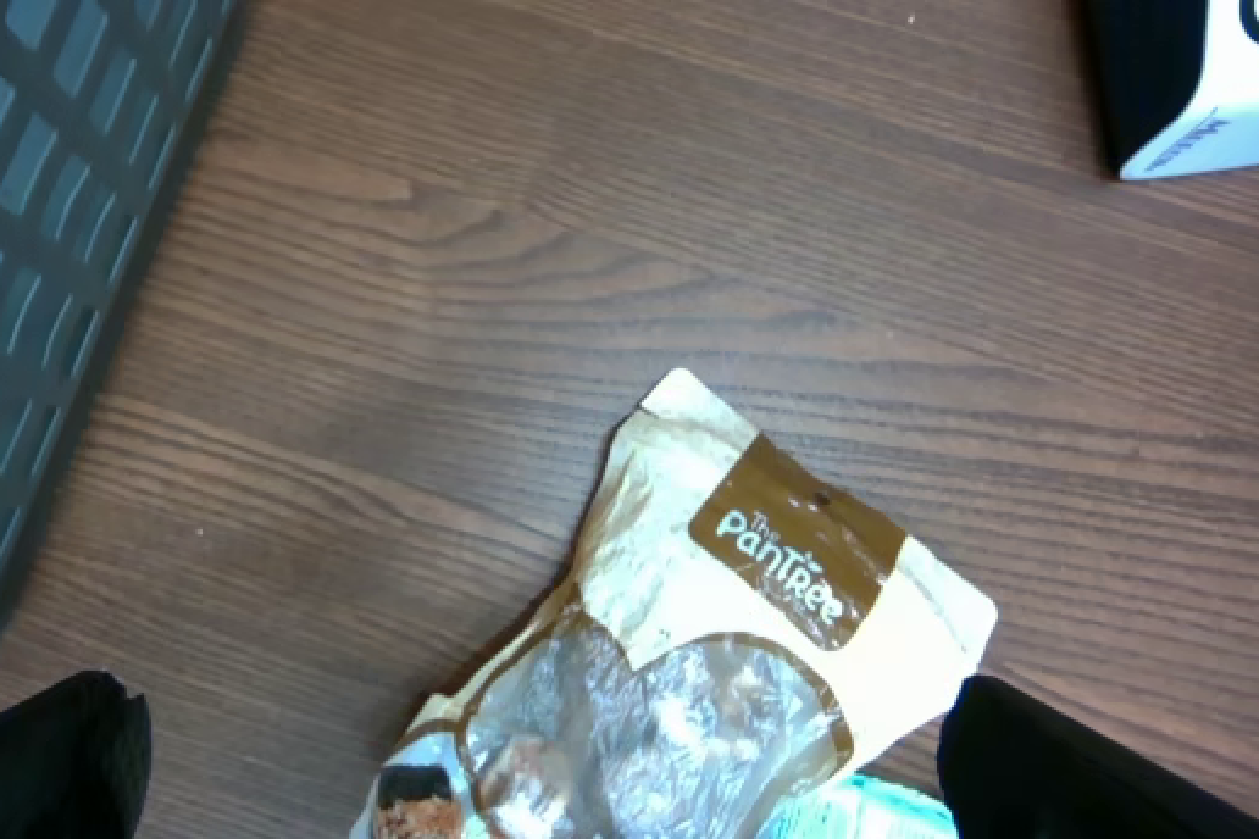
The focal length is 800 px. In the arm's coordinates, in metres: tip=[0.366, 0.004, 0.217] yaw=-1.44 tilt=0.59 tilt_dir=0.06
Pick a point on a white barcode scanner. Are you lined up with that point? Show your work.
White barcode scanner: pixel (1194, 57)
Where the gripper would land: (487, 597)
Offset right in the image ≈ 0.261 m
Offset up in the image ≈ 0.204 m
Image right, in the arm's axes = (cos(yaw), sin(yaw)) = (cos(-1.44), sin(-1.44)) = (0.130, -0.991)
Image up, in the arm's axes = (-sin(yaw), cos(yaw)) = (0.991, 0.130)
Move = offset right × image right + offset up × image up = 0.261 × (0.130, -0.991) + 0.204 × (0.991, 0.130) = (0.236, -0.232) m
Goal = tip + move = (0.366, 0.004) + (0.236, -0.232) = (0.602, -0.228) m
Distance to move = √(0.236² + (-0.232)²) = 0.331 m
Lined up (within 0.02 m)? 0.331 ≥ 0.02, so no
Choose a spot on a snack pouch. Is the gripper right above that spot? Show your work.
Snack pouch: pixel (755, 632)
Where the gripper would land: (487, 597)
Offset right in the image ≈ 0.095 m
Offset up in the image ≈ -0.011 m
Image right, in the arm's axes = (cos(yaw), sin(yaw)) = (cos(-1.44), sin(-1.44)) = (0.130, -0.991)
Image up, in the arm's axes = (-sin(yaw), cos(yaw)) = (0.991, 0.130)
Move = offset right × image right + offset up × image up = 0.095 × (0.130, -0.991) + (-0.011) × (0.991, 0.130) = (0.001, -0.096) m
Goal = tip + move = (0.366, 0.004) + (0.001, -0.096) = (0.367, -0.092) m
Distance to move = √(0.001² + (-0.096)²) = 0.096 m
Lined up (within 0.02 m)? 0.096 ≥ 0.02, so no
